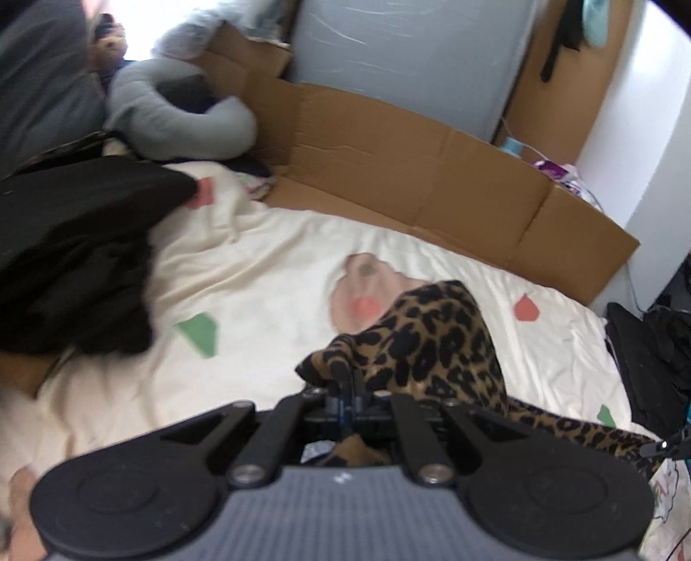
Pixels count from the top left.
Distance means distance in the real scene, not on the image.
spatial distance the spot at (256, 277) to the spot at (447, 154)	0.399 m
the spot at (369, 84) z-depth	0.489 m
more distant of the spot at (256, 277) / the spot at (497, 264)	the spot at (497, 264)
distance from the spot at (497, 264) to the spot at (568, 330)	0.201 m
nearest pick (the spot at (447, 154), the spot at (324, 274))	the spot at (324, 274)
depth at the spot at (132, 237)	0.266 m
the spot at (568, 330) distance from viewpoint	0.473 m
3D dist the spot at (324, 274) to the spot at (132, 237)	0.233 m
